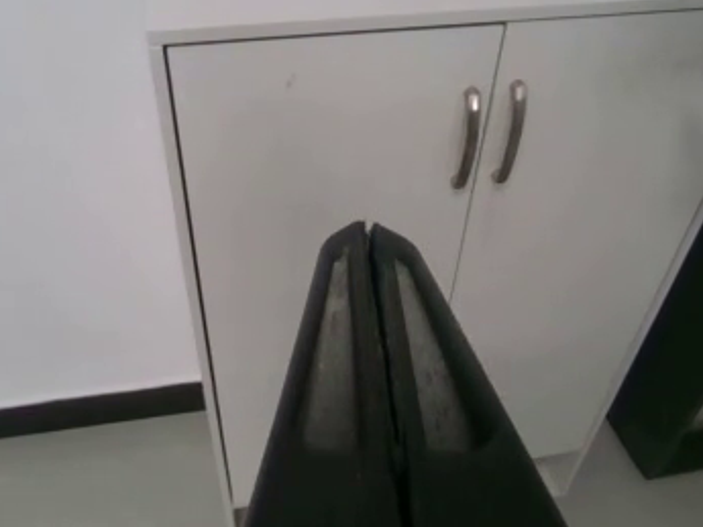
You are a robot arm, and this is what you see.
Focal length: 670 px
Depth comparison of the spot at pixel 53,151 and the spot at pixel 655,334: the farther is the spot at pixel 655,334.
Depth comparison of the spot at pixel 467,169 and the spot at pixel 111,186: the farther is the spot at pixel 111,186.
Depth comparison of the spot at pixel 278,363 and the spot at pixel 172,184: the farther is the spot at pixel 278,363.
